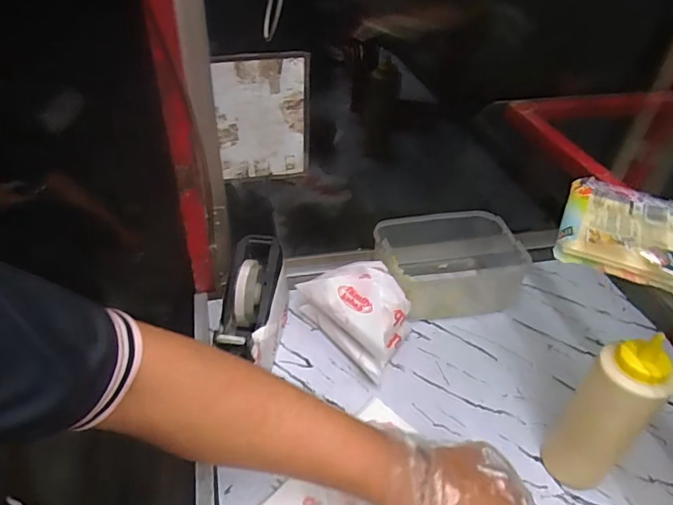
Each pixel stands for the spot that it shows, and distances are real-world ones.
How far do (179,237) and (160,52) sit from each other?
1.143 meters

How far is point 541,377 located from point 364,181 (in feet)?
1.237

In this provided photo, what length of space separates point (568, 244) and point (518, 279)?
0.305 metres

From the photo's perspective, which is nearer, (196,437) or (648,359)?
(196,437)

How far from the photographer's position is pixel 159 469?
132.9 cm

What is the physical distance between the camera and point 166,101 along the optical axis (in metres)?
0.526

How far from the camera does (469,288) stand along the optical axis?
0.697 m

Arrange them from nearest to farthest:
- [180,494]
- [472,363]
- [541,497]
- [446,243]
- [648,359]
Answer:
[648,359] < [541,497] < [472,363] < [446,243] < [180,494]

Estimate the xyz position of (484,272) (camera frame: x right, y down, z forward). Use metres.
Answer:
(0.209, 0.028, 0.716)

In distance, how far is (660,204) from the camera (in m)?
0.437

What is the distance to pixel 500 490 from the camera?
0.427 metres

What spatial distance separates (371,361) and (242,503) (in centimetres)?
21.3

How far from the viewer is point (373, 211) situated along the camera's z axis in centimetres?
79.9

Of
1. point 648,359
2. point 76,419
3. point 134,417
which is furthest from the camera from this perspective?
point 648,359

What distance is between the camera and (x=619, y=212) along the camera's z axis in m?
0.439

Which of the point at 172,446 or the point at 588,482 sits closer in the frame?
the point at 172,446

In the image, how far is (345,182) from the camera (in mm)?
779

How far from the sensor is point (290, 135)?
59.1 cm

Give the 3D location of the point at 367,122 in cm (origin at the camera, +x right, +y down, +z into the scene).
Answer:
(6.9, -30.5, 114.0)

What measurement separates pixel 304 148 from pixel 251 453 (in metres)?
0.377

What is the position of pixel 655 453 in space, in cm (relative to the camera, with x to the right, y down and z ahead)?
(34.3, 21.7, 56.0)

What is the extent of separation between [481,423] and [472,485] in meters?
0.156
